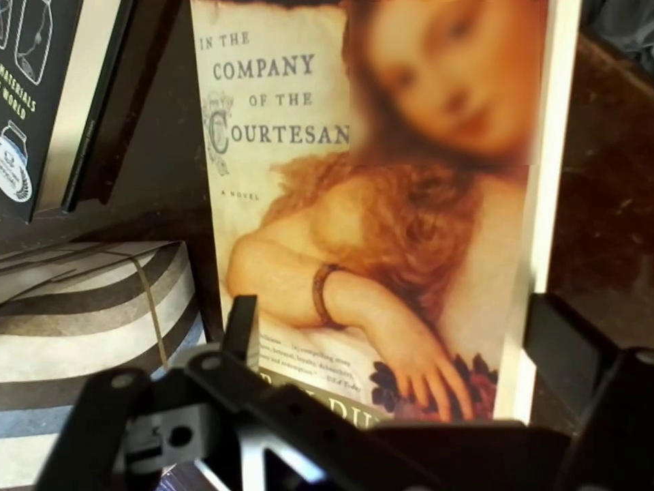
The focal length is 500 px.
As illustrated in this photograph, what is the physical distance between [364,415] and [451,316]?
59 mm

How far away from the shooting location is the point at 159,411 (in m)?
0.106

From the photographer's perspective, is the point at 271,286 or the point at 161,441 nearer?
the point at 161,441

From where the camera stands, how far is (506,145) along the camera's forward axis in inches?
5.70

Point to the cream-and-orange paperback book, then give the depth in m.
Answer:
[379,239], 0.173 m

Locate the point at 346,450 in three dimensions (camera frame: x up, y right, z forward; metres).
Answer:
(-0.033, 0.003, 0.080)

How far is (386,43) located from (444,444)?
117 millimetres

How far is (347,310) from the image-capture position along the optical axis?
18.7 cm

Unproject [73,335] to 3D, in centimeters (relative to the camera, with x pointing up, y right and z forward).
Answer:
(-3.8, -10.6, 20.3)

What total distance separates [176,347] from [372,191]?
146 millimetres

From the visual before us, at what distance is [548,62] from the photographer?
0.135m

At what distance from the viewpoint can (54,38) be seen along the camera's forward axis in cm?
22.8

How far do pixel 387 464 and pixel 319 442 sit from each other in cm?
1.3

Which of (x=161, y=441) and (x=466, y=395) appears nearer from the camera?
(x=161, y=441)

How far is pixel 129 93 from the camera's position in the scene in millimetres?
257

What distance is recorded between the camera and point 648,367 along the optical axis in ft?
0.377

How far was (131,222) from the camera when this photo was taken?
0.930 ft

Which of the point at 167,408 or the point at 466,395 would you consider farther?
the point at 466,395
